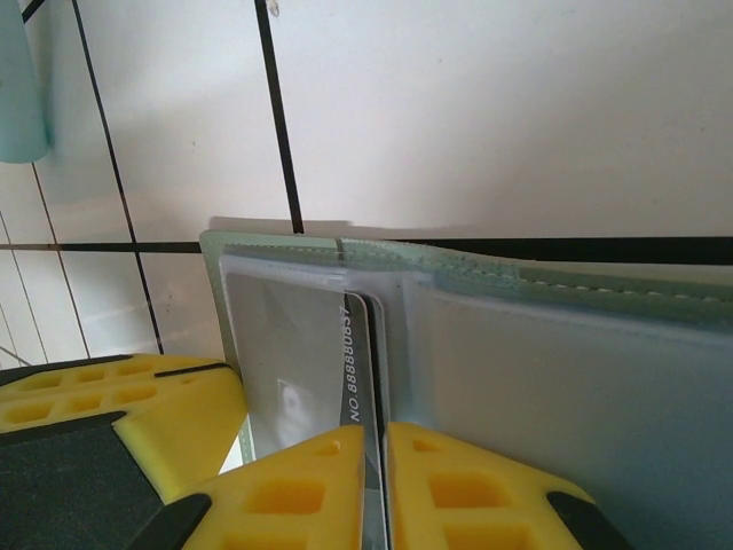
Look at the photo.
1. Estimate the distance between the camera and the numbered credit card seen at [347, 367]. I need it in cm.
10.1 cm
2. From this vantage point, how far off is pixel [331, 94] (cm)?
9.6 cm
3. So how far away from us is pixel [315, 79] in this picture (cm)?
9.8 cm
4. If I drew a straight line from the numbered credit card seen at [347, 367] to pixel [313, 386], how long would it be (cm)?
1.6 cm
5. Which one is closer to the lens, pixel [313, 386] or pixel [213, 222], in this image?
pixel [313, 386]
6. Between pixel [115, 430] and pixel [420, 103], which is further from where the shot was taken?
pixel [115, 430]
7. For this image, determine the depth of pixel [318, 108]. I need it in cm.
9.9 cm
